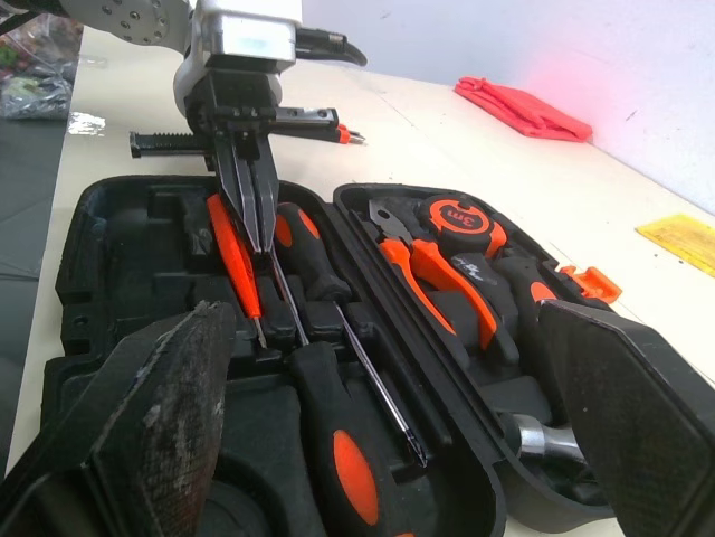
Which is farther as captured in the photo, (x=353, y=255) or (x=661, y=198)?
(x=661, y=198)

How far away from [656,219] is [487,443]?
49.6 cm

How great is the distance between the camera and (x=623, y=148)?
0.72 metres

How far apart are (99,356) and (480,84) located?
2.611ft

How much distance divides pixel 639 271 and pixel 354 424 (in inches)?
14.12

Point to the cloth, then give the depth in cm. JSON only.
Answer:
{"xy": [523, 107], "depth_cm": 71.6}

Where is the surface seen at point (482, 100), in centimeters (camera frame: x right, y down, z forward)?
(21.6, -29.7, 77.0)

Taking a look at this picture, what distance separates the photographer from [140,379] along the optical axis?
0.06m

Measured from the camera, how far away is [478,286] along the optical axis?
27.6cm

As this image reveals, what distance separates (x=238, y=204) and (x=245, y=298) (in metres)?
0.06

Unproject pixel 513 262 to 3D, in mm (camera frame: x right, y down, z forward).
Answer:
(104, -6, 299)

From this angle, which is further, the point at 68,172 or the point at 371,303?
the point at 68,172

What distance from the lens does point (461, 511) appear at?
166 millimetres

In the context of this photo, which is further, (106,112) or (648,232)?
(648,232)

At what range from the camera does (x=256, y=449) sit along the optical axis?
0.16m

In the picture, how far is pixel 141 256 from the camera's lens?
24.2 centimetres

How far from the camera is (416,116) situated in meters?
0.63

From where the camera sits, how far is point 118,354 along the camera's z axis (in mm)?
67
